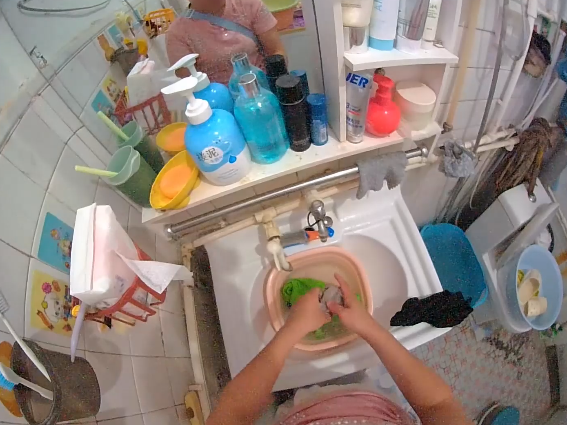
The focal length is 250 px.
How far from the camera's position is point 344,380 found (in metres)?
0.479

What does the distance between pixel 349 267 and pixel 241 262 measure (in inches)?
11.78

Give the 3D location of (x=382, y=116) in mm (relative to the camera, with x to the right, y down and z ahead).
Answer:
(169, -167, 388)

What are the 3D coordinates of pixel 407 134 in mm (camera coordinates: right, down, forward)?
(224, -144, 402)

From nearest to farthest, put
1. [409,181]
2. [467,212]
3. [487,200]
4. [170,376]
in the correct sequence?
1. [170,376]
2. [409,181]
3. [487,200]
4. [467,212]

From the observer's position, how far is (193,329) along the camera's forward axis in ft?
1.715

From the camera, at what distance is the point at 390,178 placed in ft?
1.704

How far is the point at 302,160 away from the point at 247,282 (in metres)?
0.394

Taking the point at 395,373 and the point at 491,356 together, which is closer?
the point at 395,373

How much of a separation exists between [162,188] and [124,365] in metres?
0.314

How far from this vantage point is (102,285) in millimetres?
196

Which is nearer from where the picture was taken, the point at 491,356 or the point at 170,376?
the point at 170,376

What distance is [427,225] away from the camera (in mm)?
1052

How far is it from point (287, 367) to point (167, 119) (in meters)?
0.698

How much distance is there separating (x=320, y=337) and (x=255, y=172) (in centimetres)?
47.8

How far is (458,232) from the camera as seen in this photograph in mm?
1024

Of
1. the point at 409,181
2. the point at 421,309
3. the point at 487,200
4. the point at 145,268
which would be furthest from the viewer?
the point at 487,200

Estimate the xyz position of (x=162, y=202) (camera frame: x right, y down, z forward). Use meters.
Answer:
(-0.219, -0.021, 0.419)

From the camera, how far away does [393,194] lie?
691mm

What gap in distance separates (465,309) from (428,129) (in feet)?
1.480

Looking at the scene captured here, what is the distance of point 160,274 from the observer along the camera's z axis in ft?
0.854

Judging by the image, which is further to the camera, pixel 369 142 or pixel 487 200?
pixel 487 200

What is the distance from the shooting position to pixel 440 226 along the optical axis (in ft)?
3.416
